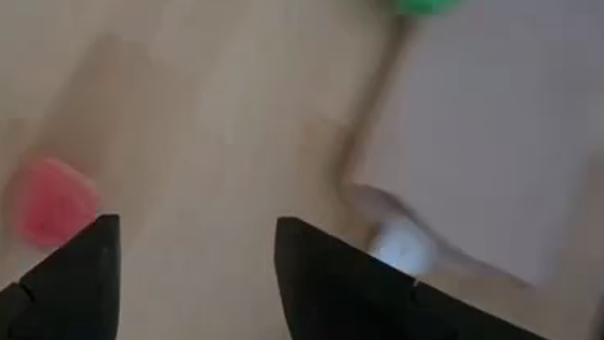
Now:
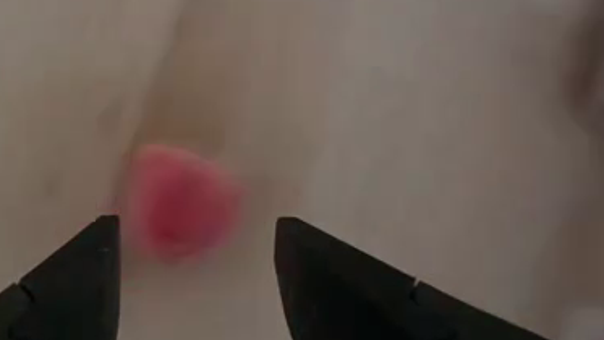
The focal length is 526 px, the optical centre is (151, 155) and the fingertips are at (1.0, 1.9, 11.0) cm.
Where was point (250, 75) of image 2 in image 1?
[127, 119]
